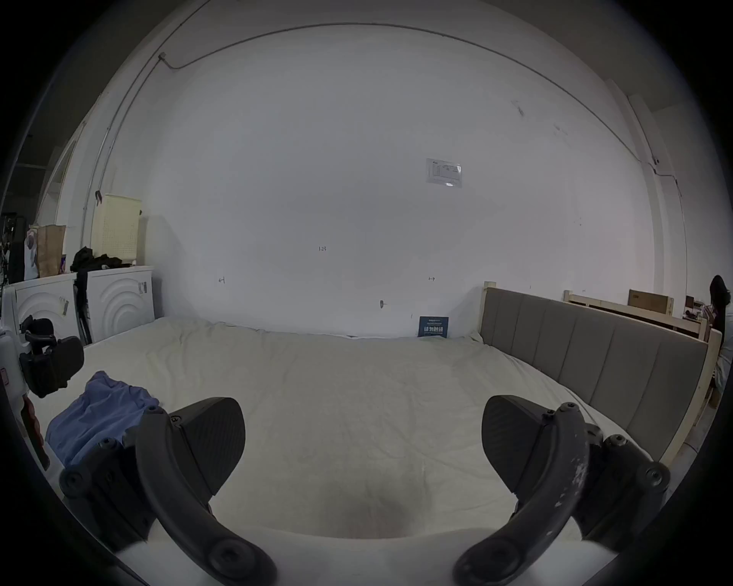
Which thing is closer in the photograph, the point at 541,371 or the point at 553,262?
the point at 541,371

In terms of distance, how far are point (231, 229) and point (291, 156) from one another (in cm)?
56.2

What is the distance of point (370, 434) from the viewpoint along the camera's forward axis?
42.5 cm

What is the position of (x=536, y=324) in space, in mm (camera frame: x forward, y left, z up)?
(661, -649, -119)

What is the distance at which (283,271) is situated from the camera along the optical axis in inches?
45.10

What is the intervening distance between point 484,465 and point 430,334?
92.0 cm

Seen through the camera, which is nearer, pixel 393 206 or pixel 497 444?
pixel 497 444

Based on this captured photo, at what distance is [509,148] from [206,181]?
6.817 ft

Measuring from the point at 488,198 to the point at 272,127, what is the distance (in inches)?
56.39

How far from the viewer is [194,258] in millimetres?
1119

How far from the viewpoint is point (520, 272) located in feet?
3.876

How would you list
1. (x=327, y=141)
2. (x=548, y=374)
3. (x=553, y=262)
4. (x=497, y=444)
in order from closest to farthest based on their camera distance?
(x=497, y=444) → (x=548, y=374) → (x=327, y=141) → (x=553, y=262)

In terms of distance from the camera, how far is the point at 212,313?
116.0 centimetres

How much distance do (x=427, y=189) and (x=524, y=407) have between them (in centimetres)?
126.3

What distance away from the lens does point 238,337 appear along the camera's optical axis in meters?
0.928

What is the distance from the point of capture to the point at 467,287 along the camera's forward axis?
118.5cm

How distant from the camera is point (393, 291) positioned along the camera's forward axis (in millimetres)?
1176

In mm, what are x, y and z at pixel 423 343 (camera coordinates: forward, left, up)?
(1048, -284, -250)

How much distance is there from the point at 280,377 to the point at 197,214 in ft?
4.041

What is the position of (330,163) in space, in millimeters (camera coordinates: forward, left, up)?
(1080, 206, 744)

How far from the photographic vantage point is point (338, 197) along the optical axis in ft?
3.633

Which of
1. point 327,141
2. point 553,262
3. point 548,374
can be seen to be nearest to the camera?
point 548,374

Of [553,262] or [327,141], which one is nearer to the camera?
[327,141]
